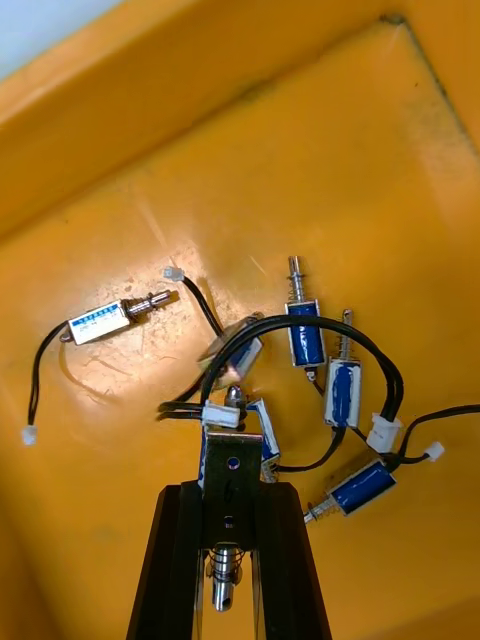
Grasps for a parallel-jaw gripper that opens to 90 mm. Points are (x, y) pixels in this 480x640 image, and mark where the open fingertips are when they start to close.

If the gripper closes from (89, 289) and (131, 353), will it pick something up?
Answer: Yes

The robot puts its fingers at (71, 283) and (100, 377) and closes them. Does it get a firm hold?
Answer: Yes

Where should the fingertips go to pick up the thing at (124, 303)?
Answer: [[113, 281], [138, 347]]

